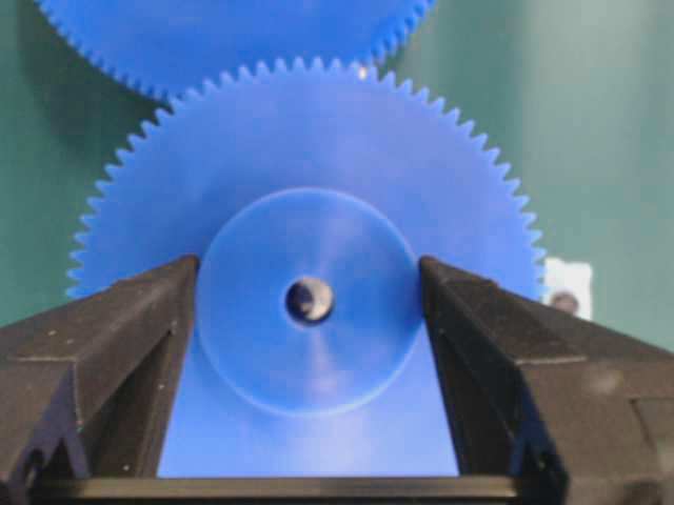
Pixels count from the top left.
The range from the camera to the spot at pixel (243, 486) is eighty-two millimetres.
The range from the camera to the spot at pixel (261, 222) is one hundred fifty-four millimetres.
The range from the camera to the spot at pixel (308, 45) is two hundred thirteen millimetres.
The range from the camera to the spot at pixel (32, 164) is two hundred seventy-one millimetres.
